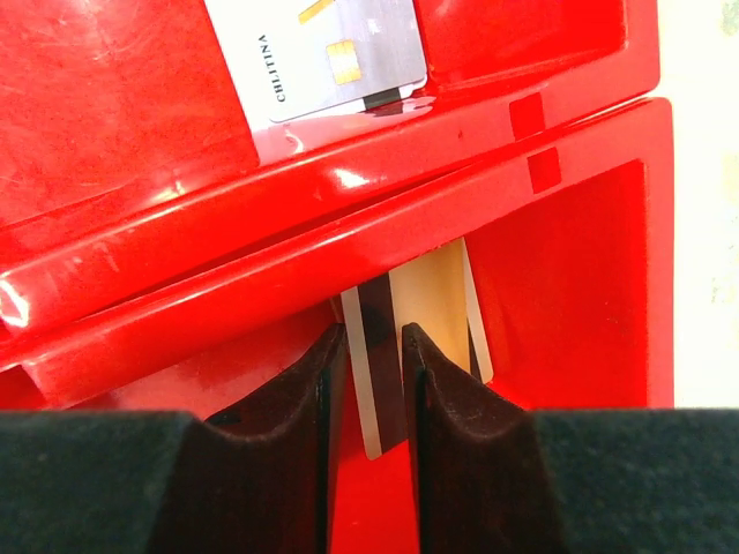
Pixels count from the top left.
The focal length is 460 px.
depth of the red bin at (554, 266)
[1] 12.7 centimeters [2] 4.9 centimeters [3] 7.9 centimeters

1

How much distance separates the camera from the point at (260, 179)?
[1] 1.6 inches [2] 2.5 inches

2

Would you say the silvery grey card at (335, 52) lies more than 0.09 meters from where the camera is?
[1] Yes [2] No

1

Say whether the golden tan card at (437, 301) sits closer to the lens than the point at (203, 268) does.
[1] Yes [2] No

2

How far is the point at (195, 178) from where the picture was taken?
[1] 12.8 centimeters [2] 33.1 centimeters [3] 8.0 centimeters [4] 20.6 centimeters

1

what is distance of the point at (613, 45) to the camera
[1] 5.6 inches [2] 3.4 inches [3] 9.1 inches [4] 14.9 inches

2

